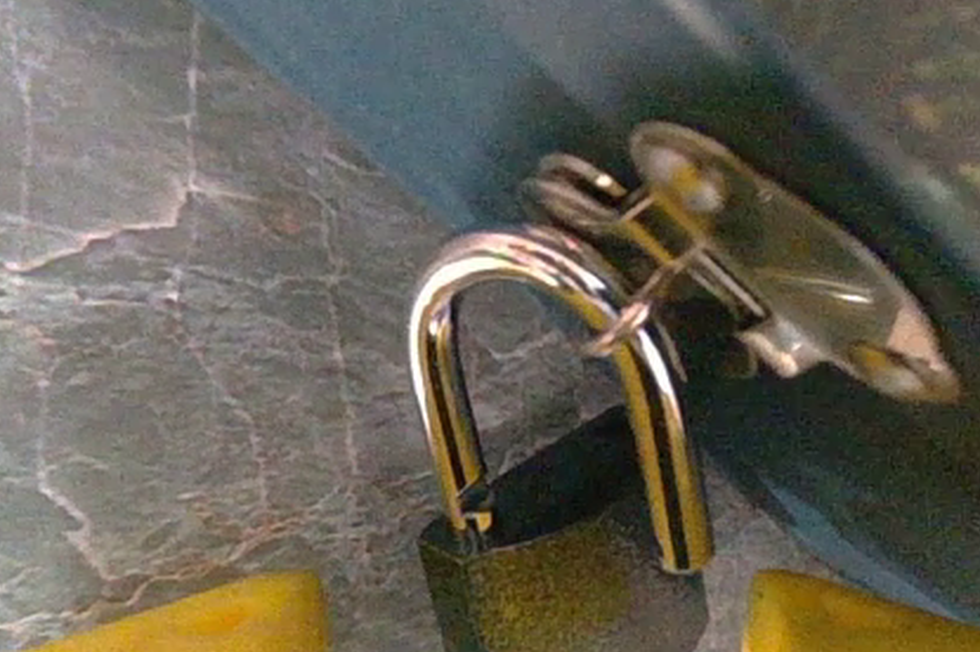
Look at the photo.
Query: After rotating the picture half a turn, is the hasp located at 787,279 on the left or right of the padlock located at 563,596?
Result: left
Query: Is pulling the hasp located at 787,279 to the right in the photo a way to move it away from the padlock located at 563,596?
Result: yes
